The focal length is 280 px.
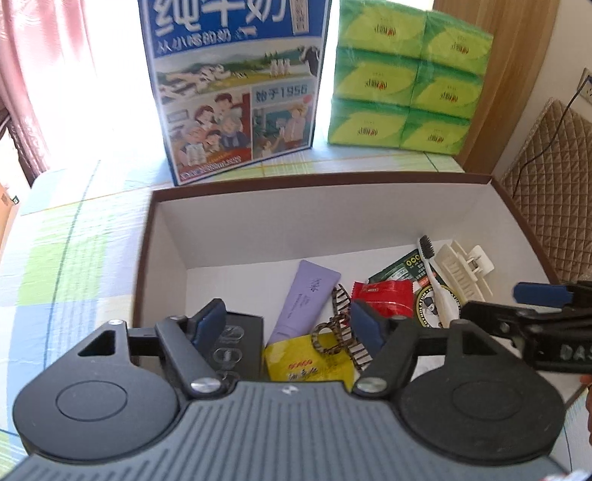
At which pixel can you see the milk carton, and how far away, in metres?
(238, 88), 0.299 metres

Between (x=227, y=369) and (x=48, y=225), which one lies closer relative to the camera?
(x=227, y=369)

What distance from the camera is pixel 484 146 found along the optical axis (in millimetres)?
681

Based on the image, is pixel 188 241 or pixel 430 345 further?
pixel 188 241

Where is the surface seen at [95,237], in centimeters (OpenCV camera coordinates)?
(-26.4, -0.3, 30.5)

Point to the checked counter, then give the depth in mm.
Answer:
(68, 240), 297 mm

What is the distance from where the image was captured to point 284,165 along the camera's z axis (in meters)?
0.411

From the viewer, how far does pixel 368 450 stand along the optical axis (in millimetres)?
41

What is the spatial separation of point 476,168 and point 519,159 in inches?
6.39

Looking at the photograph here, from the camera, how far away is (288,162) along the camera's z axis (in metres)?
0.414

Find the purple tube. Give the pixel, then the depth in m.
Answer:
[307, 301], 0.262 m

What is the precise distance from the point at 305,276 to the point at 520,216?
9.35 inches

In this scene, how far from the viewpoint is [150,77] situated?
23.3 cm

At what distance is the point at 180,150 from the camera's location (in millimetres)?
324

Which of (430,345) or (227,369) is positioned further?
(227,369)

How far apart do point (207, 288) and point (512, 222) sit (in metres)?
0.329

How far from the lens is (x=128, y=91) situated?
38.48 inches

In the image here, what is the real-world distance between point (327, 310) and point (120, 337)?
221 mm

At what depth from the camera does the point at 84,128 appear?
3.239ft

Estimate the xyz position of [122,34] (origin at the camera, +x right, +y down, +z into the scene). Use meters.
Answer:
(-0.729, -0.866, 0.780)
